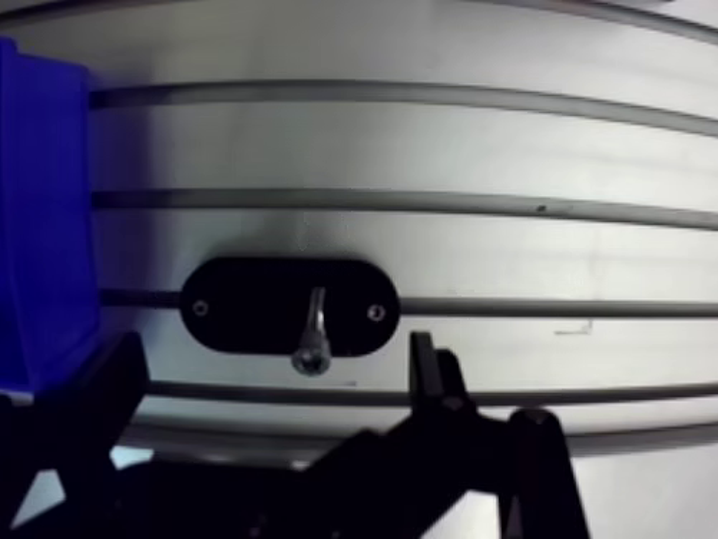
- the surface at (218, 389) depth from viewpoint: 0.28 m
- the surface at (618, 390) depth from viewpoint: 0.28 m
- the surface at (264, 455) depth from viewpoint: 0.27 m
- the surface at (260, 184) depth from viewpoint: 0.25 m
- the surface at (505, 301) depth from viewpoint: 0.26 m
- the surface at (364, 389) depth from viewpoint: 0.28 m
